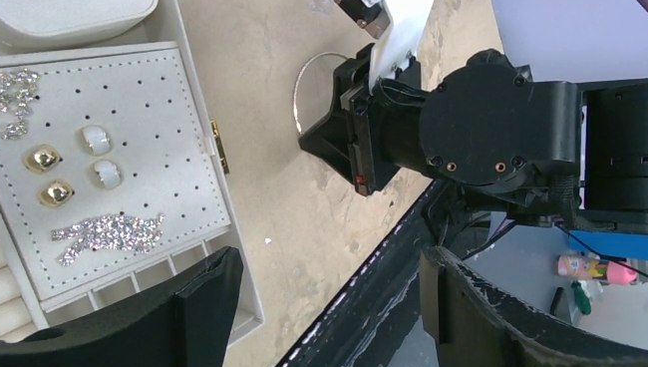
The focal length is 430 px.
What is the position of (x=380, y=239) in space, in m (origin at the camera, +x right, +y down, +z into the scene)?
(0.063, 0.062, 0.473)

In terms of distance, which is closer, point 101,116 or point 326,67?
point 101,116

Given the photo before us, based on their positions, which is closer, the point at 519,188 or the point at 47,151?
the point at 47,151

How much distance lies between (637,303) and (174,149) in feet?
10.134

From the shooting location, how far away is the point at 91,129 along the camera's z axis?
0.210 meters

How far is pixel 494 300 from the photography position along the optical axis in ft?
0.307

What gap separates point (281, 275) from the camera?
38.3 centimetres

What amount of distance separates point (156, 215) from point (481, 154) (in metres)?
0.166

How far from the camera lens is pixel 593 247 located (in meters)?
0.800

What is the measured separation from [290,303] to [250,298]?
13.1cm

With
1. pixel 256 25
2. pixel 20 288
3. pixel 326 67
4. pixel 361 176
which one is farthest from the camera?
pixel 326 67

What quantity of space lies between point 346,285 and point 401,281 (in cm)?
8.4

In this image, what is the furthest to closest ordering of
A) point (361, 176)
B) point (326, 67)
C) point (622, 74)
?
point (622, 74)
point (326, 67)
point (361, 176)

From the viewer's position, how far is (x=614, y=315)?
2513 millimetres

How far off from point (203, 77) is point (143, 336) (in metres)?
0.279

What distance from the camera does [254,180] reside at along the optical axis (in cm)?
36.4

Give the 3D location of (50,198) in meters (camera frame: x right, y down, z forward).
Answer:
(-0.122, 0.007, 0.201)

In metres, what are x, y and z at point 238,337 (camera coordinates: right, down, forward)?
(-0.050, 0.091, 0.257)

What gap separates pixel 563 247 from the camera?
83.1cm

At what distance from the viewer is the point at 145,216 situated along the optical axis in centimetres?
22.7

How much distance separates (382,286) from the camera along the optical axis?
0.469 meters

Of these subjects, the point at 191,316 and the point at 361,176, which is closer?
the point at 191,316

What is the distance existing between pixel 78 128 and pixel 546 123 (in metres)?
0.210
